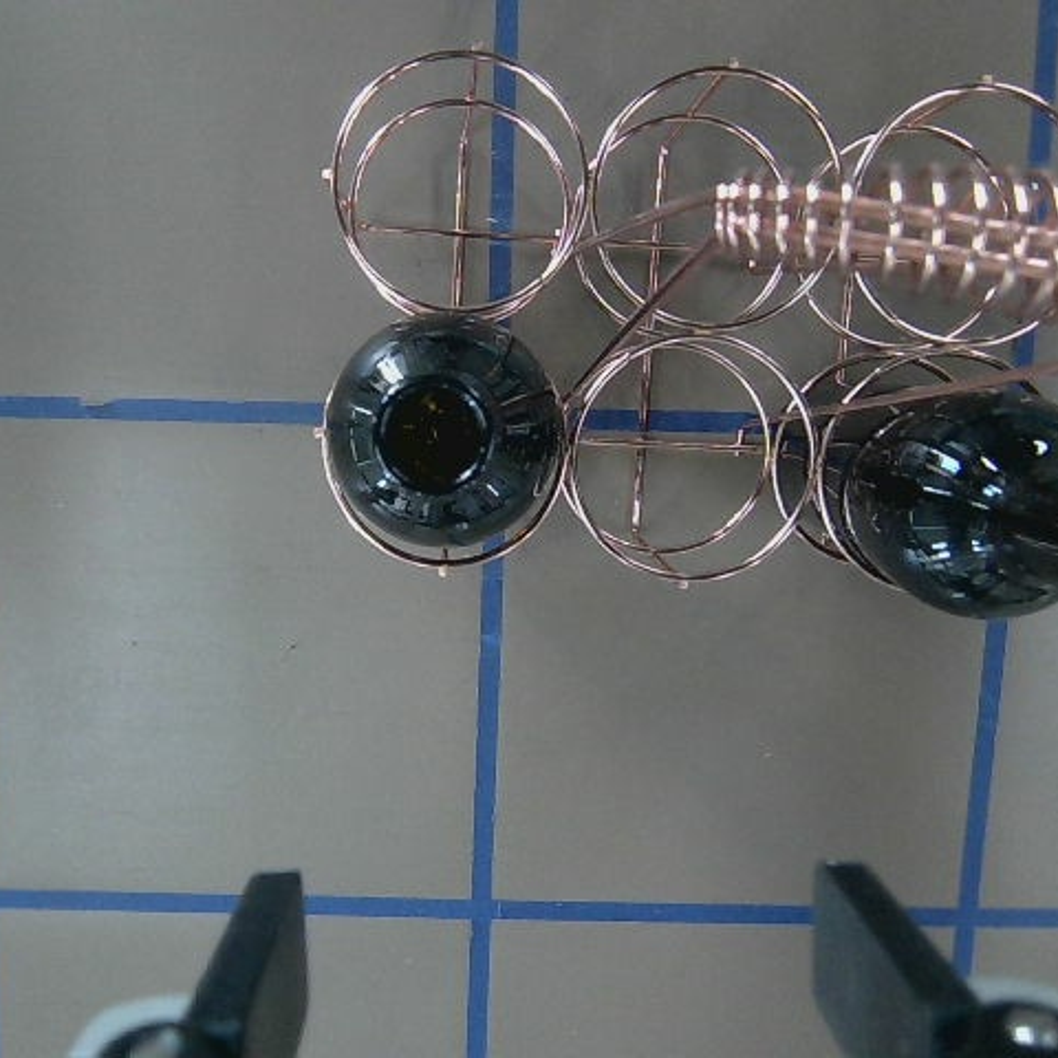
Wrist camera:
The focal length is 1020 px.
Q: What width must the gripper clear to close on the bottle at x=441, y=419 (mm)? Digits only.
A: 71
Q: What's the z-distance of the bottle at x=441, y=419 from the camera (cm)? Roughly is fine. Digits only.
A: 21
